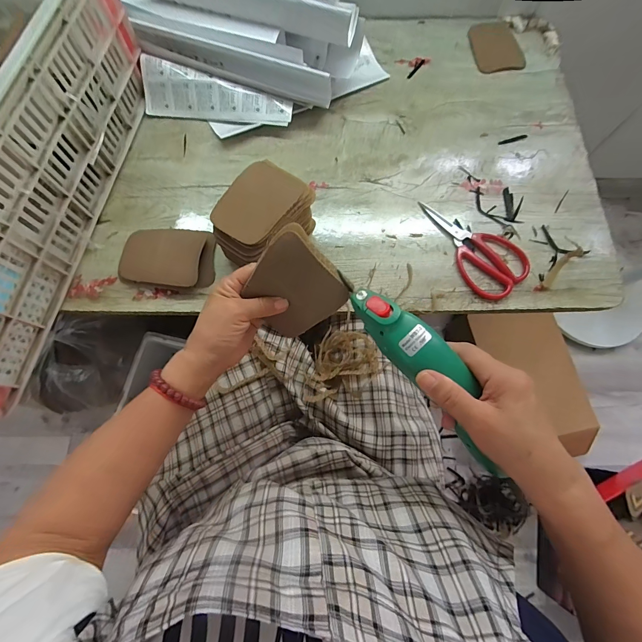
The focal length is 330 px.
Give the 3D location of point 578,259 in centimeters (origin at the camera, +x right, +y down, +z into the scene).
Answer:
(40.1, -9.5, 50.7)

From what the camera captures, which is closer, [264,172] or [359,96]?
[264,172]

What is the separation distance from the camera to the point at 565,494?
228 mm

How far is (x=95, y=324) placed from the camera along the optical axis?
0.759m

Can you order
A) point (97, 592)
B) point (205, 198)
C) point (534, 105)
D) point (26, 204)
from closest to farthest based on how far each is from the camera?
1. point (97, 592)
2. point (26, 204)
3. point (205, 198)
4. point (534, 105)

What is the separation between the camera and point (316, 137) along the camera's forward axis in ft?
1.851

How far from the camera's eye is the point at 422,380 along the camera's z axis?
9.95 inches

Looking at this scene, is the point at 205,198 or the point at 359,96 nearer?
the point at 205,198

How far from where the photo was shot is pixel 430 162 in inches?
21.73

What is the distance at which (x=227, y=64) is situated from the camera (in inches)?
22.33

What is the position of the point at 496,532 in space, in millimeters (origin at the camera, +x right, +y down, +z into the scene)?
(462, 558, 859)

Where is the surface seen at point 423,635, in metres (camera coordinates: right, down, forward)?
(0.055, 0.169, 0.174)

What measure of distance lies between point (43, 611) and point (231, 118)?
63.0cm

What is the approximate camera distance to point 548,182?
549mm

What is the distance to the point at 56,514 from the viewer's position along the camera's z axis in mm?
262

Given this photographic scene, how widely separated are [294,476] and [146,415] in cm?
17.0

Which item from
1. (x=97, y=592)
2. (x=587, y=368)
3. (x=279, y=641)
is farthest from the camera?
(x=587, y=368)

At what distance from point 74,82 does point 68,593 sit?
1.840 ft

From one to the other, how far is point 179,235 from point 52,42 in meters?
0.251

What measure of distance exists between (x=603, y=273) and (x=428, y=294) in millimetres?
272

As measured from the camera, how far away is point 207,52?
563mm

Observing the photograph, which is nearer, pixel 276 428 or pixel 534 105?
pixel 276 428

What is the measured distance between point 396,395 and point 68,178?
1.788ft
